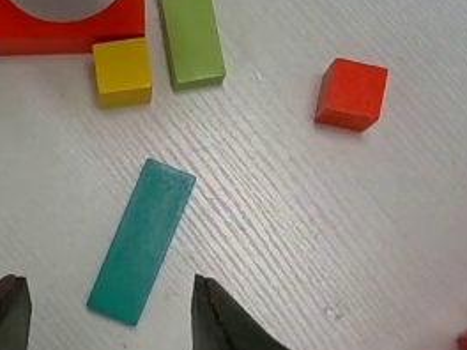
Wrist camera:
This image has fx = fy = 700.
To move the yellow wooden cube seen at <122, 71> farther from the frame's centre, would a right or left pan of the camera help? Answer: right
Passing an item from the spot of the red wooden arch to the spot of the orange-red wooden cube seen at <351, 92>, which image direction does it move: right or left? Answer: right
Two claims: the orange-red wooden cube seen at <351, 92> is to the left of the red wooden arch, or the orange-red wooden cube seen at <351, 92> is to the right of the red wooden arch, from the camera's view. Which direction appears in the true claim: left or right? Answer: right
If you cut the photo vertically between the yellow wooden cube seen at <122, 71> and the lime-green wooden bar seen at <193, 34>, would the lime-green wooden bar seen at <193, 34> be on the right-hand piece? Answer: yes
